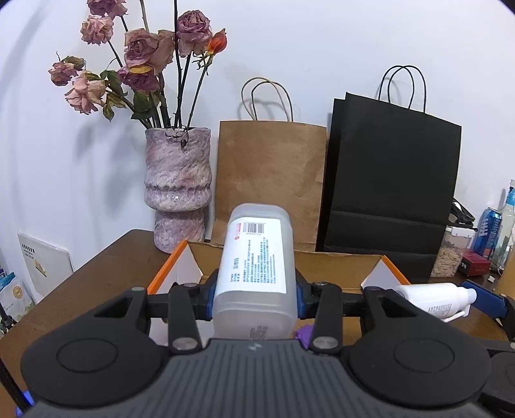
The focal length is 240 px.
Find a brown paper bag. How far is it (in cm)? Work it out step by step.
Location: (269, 161)
Opposite edges: (218, 158), (324, 167)
Size in pixels = √((324 - 218)² + (167 - 158)²) = 106 px
True size ≈ 20.2 cm
Distance = focal length × true size / size in pixels = 240 × 20.2 / 106 = 45.7 cm
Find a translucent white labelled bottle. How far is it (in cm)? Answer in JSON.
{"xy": [254, 302], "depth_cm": 9.9}
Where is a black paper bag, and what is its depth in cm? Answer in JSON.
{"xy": [394, 173], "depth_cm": 35.7}
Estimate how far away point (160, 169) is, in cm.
38.2
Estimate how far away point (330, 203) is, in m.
0.394
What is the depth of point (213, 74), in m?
0.439
